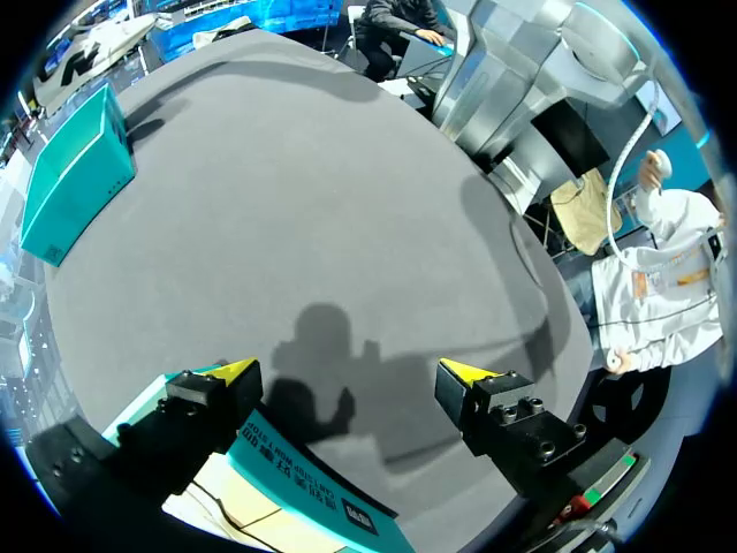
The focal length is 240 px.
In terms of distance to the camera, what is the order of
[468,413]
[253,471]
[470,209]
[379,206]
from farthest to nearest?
[470,209] > [379,206] > [253,471] > [468,413]

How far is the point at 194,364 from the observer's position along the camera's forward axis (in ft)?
0.844

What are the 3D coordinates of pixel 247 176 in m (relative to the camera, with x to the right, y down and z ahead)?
(-0.187, -0.163, 0.346)

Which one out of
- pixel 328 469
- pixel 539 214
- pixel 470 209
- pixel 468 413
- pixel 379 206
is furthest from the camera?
pixel 539 214

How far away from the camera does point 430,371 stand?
32.5cm

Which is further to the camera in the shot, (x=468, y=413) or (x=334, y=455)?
(x=334, y=455)

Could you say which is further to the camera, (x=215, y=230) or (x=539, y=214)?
(x=539, y=214)

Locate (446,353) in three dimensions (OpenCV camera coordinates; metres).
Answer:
(0.127, 0.115, 0.337)

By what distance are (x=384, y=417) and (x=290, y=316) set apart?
188 millimetres

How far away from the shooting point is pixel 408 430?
294 mm

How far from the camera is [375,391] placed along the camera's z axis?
0.303 metres

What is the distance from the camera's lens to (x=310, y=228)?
34.5 centimetres

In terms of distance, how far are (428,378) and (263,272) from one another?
277 millimetres

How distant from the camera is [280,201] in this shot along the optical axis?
34.7cm

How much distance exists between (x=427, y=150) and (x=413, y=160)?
55 mm

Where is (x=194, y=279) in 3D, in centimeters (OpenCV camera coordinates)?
(-23.7, 0.5, 28.8)

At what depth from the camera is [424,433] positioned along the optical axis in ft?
0.973

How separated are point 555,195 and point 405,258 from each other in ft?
4.992

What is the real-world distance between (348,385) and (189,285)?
0.858 feet

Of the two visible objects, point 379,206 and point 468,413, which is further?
point 379,206

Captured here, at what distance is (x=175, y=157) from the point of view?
1.071 feet

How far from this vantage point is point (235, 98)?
39.2 cm

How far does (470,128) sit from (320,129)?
55.9cm
